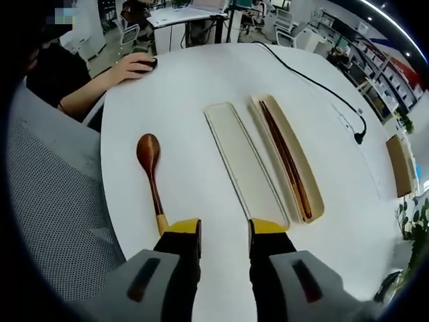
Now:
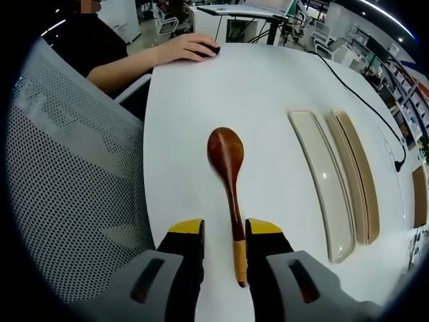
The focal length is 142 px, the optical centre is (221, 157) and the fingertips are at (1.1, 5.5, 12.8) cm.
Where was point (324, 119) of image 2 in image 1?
[247, 106]
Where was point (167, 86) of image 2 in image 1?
[115, 107]
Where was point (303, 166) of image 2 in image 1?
[215, 154]
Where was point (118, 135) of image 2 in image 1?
[86, 152]
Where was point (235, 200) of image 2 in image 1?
[154, 186]
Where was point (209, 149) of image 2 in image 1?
[137, 153]
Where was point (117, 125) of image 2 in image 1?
[85, 143]
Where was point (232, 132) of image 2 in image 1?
[153, 136]
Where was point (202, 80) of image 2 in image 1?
[140, 95]
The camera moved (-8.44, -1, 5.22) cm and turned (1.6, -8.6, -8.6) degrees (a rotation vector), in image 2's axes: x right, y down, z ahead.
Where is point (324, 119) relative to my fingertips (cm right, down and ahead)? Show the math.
In image 1: (247, 106)
Lens distortion: too large to triangulate
Depth by eye ≈ 20.4 cm
Right of the camera ≈ 18.9 cm
Down from the camera ≈ -7.0 cm
Offset = (right, down, depth) - fingertips = (18.9, -7.0, 20.4) - (1.1, 5.5, 12.8) = (17.8, -12.5, 7.6) cm
Between the fingers? no
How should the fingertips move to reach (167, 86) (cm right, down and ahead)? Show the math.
In image 1: (115, 107)
Lens distortion: too large to triangulate
Depth by eye ≈ 22.2 cm
Right of the camera ≈ -9.8 cm
Down from the camera ≈ -12.7 cm
Offset = (right, down, depth) - fingertips = (-9.8, -12.7, 22.2) - (1.1, 5.5, 12.8) = (-10.9, -18.2, 9.4) cm
Between the fingers? no
